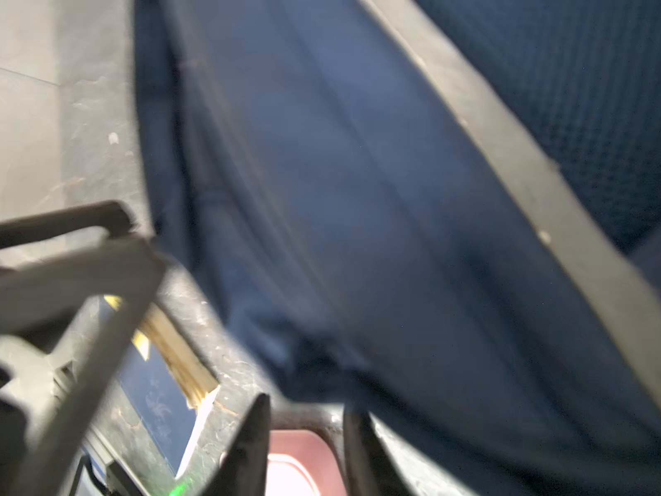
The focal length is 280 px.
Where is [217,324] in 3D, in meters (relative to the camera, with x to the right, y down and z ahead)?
(-0.094, 0.059, 0.221)

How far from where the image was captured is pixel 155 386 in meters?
0.254

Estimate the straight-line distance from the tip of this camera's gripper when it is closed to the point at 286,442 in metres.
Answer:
0.105

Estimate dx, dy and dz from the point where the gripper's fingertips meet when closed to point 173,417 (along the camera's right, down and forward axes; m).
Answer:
(-0.139, 0.098, 0.154)

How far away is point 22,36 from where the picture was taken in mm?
344

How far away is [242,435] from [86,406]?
0.041m

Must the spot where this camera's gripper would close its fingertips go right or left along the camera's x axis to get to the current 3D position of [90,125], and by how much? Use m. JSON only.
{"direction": "left", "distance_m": 0.267}

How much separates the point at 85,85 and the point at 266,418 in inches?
15.82

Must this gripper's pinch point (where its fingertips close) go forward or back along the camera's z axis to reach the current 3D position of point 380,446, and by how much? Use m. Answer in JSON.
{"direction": "back", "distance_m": 0.023}

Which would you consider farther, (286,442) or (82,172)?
(82,172)

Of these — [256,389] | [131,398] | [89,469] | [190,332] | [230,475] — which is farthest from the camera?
[89,469]

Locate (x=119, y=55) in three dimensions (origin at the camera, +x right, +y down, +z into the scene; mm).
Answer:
(-203, -173, 250)

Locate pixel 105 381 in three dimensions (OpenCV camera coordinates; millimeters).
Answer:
(-62, 34, 71)

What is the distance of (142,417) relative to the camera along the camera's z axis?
285 millimetres

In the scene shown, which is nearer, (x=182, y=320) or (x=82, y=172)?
(x=182, y=320)

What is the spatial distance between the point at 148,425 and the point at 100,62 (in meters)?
0.363

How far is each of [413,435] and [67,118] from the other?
0.483 metres

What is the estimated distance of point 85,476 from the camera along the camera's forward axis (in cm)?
35.0

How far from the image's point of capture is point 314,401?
0.588 feet

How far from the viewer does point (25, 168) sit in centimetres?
36.6

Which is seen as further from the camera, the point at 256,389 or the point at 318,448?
the point at 256,389

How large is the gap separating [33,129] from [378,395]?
0.557 metres

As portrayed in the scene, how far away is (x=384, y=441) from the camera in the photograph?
70 mm

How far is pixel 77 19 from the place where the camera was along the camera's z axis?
286mm

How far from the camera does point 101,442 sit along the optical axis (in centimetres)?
37.3

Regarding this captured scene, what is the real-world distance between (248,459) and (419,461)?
0.122m

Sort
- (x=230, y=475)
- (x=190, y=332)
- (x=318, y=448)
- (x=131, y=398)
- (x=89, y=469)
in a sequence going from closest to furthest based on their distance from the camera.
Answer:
(x=230, y=475), (x=318, y=448), (x=190, y=332), (x=131, y=398), (x=89, y=469)
